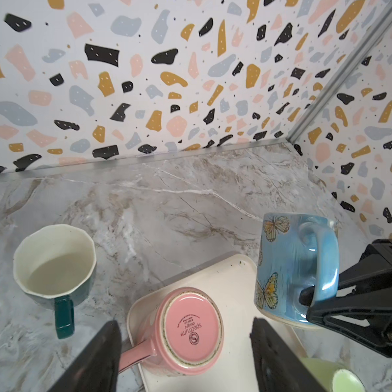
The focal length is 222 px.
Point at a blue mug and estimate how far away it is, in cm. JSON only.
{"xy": [284, 259], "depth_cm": 24.1}
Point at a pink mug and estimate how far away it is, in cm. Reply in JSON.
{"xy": [192, 333], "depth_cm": 25.4}
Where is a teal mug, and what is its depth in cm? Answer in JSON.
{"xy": [54, 259], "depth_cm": 29.4}
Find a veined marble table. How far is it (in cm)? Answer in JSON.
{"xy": [149, 205], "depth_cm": 46.5}
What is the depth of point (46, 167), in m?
0.459
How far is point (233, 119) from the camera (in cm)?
62.0
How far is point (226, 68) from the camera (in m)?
0.476
